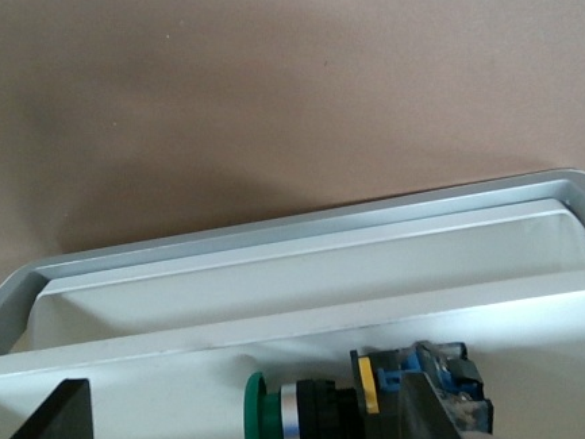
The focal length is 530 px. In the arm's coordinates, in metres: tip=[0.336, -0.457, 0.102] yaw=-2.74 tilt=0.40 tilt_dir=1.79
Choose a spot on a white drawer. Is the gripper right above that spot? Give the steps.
White drawer: pixel (251, 326)
Going straight down, the gripper lands at: (256, 346)
Gap right in the image ~ -0.002 m
Gap up in the image ~ 0.003 m
Image right, in the arm's axes = (cos(yaw), sin(yaw)) = (cos(-2.74), sin(-2.74)) = (-0.920, -0.391)
Image up, in the arm's axes = (-sin(yaw), cos(yaw)) = (0.391, -0.920)
Move = gap right * image right + gap up * image up = -0.002 * (-0.920, -0.391) + 0.003 * (0.391, -0.920) = (0.003, -0.002) m
Goal = tip + move = (0.336, -0.457) + (0.003, -0.002) = (0.339, -0.459) m
Distance to move = sqrt(0.003**2 + (-0.002)**2) = 0.004 m
Lined up (within 0.02 m)? 0.004 < 0.02, so yes
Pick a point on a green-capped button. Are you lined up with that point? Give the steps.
Green-capped button: pixel (312, 427)
Going straight down, the gripper lands at: (256, 346)
Gap right in the image ~ 0.020 m
Gap up in the image ~ -0.009 m
Image right, in the arm's axes = (cos(yaw), sin(yaw)) = (cos(-2.74), sin(-2.74)) = (-0.920, -0.391)
Image up, in the arm's axes = (-sin(yaw), cos(yaw)) = (0.391, -0.920)
Move = gap right * image right + gap up * image up = 0.020 * (-0.920, -0.391) + (-0.009) * (0.391, -0.920) = (-0.022, 0.000) m
Goal = tip + move = (0.336, -0.457) + (-0.022, 0.000) = (0.314, -0.457) m
Distance to move = sqrt((-0.022)**2 + 0.000**2) = 0.022 m
Lined up (within 0.02 m)? 0.022 >= 0.02, so no
